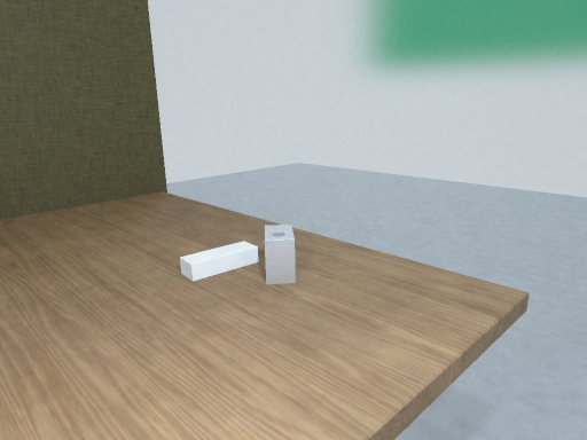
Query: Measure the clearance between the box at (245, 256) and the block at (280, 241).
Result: 0.7 in.
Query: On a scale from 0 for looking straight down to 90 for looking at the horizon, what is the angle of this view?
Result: 74 degrees.
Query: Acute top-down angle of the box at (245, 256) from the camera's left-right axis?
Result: 39 degrees.
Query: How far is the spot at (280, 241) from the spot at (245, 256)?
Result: 4.1 in.
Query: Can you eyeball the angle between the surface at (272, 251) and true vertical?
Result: 0 degrees.
